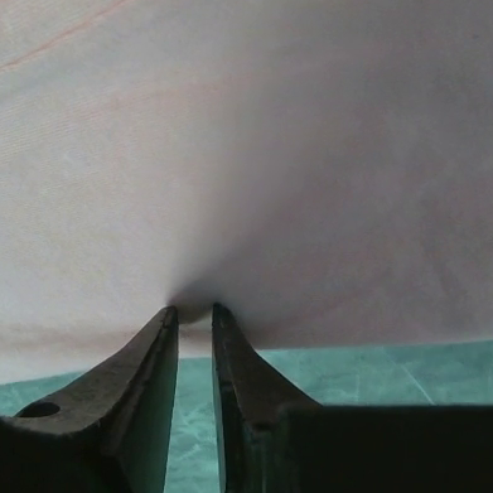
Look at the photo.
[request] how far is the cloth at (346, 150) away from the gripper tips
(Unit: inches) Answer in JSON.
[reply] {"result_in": 3}
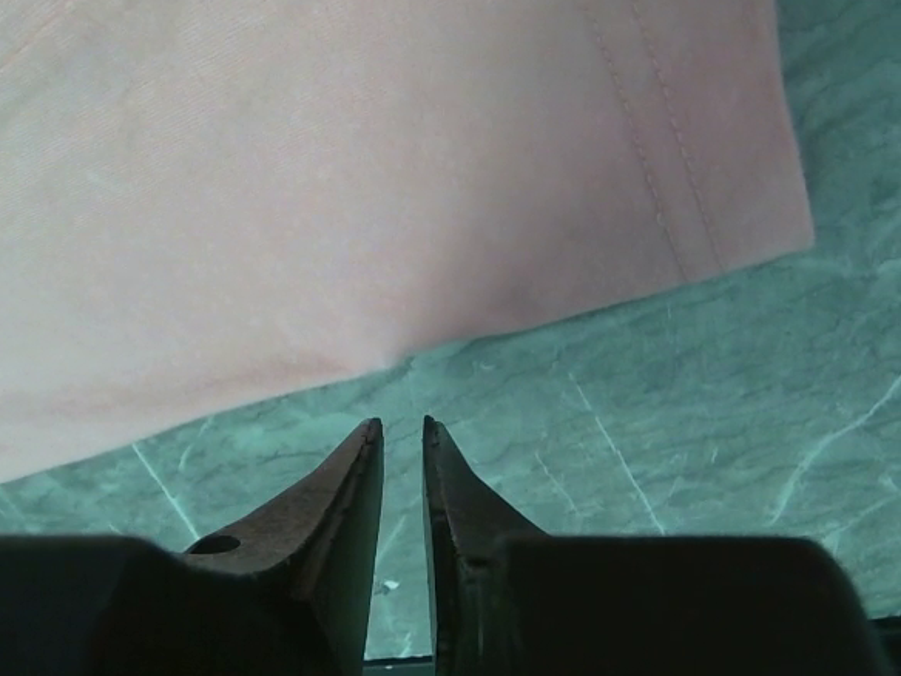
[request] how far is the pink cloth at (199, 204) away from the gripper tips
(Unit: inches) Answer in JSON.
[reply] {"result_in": 3}
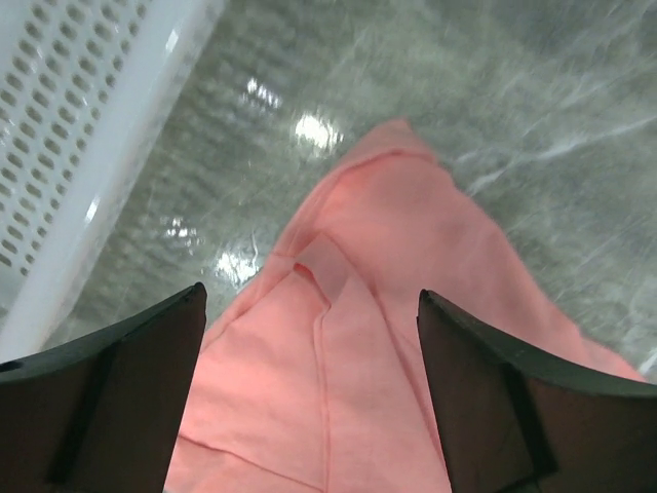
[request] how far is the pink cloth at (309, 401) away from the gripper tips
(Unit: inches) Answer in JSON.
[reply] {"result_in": 5}
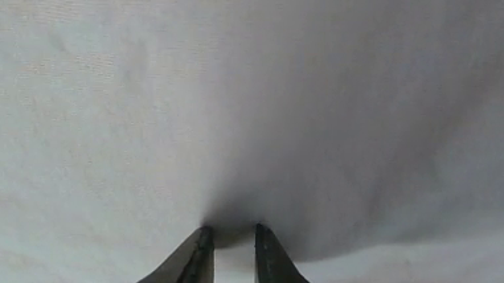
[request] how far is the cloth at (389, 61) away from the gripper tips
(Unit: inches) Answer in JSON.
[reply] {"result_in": 3}
